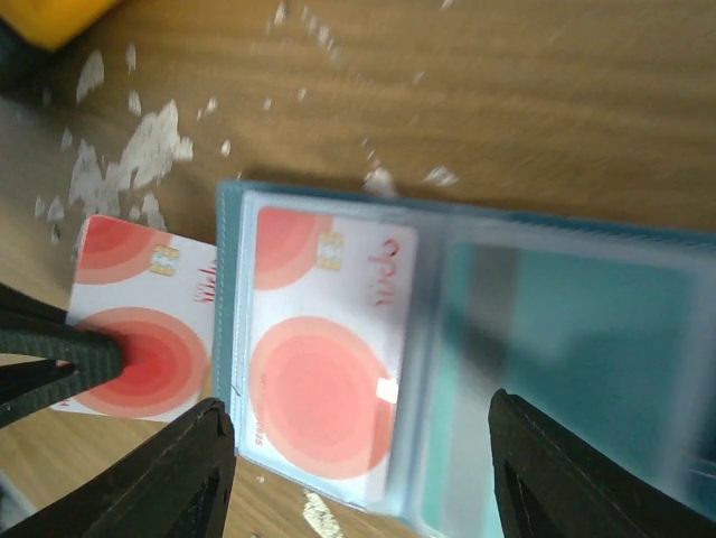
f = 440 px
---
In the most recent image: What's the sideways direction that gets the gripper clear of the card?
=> right
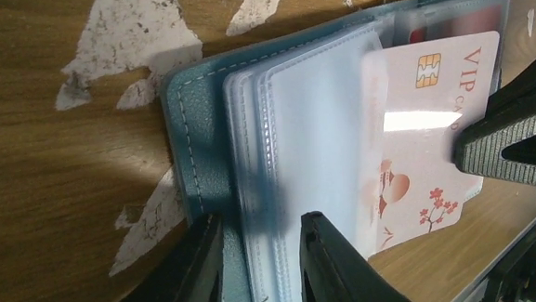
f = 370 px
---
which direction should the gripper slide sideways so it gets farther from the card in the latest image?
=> left
